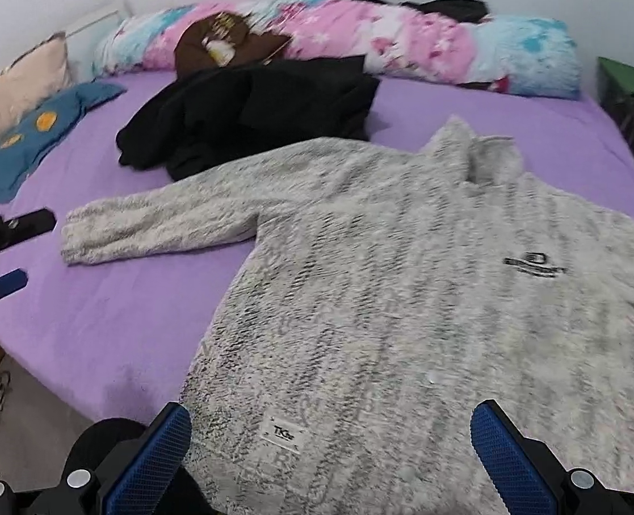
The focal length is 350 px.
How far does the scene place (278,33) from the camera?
0.982 m

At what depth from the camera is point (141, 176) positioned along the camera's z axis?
677 millimetres

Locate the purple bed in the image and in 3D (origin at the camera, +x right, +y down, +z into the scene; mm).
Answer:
(122, 316), at (-289, 77, 456)

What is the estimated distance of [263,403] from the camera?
0.350 meters

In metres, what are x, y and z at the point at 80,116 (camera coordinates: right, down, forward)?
(-0.869, -0.563, 1.010)

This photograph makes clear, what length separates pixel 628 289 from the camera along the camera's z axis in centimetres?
33.5

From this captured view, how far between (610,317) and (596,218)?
192mm

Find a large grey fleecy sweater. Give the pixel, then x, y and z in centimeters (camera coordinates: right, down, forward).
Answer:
(411, 316), at (11.0, 6.8, 39.5)

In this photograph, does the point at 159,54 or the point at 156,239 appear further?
the point at 159,54

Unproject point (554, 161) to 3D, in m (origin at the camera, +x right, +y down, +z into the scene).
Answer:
(0.490, -0.223, 0.596)

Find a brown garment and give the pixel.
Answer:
(219, 44)

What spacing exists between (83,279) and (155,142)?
0.305 meters

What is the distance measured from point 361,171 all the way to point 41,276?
64.3 cm

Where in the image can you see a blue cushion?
(32, 139)

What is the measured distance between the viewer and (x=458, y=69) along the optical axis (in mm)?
847

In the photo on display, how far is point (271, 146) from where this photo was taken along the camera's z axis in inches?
24.66

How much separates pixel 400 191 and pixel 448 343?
0.862ft

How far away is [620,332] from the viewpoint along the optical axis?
310mm

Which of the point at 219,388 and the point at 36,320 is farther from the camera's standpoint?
the point at 36,320

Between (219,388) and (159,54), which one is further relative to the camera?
(159,54)

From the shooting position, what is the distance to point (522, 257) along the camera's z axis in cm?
43.5
